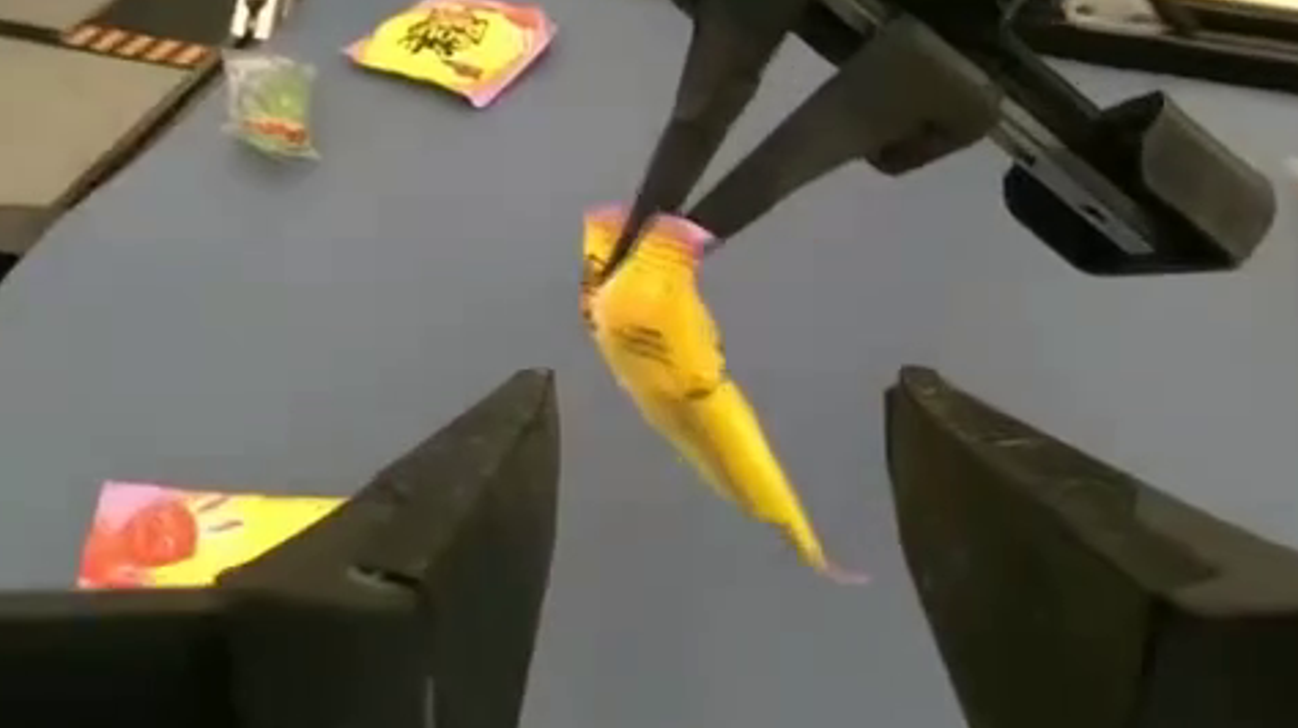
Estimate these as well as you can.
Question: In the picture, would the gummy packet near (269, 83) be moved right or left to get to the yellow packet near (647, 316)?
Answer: right

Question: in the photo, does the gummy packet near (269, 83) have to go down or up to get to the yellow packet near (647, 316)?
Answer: down

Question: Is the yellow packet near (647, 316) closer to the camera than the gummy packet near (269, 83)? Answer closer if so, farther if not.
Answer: closer

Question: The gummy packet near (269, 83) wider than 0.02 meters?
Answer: Yep

